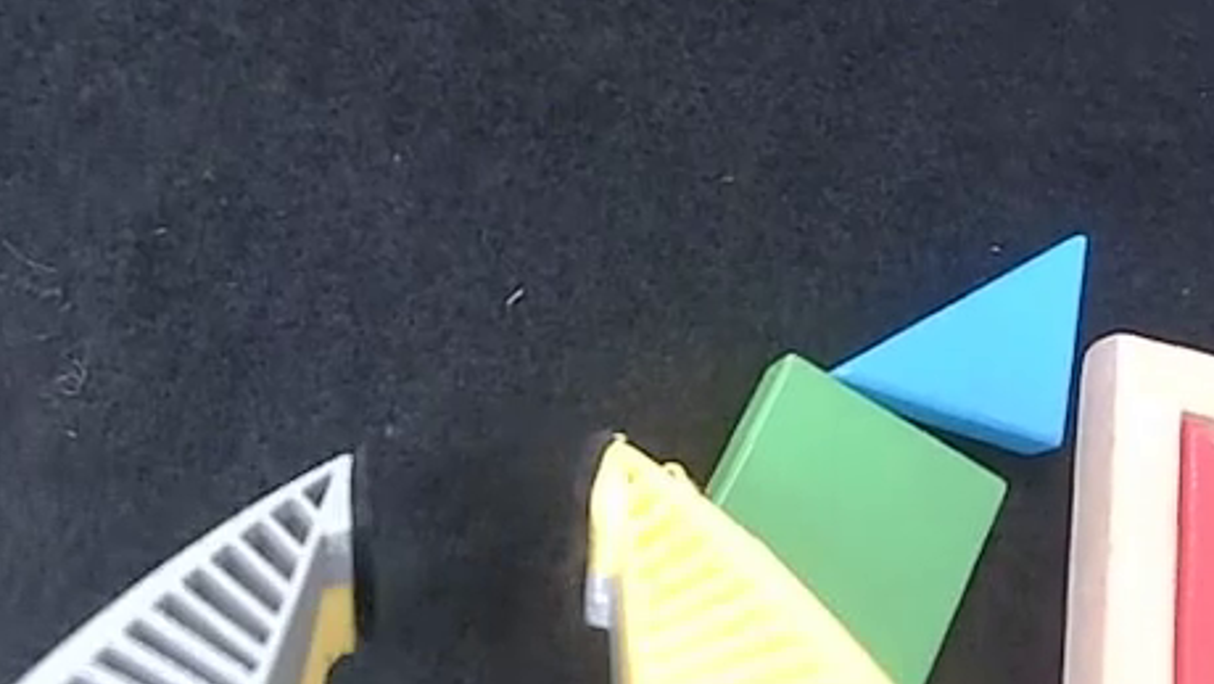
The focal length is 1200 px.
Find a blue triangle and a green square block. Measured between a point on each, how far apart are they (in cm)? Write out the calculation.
Blue triangle: at (983, 368), depth ~ 17.2 cm
Green square block: at (866, 505), depth ~ 16.0 cm
Difference in the image plane ~ 2.7 cm
Depth difference = 17.2 - 16.0 = 1.2 cm
Total distance = sqrt(difference in the image plane**2 + depth difference**2) = sqrt(2.7**2 + 1.2**2) = 3.0 cm
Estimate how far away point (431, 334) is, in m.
0.17
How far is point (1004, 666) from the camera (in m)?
0.17
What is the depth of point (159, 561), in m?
0.16
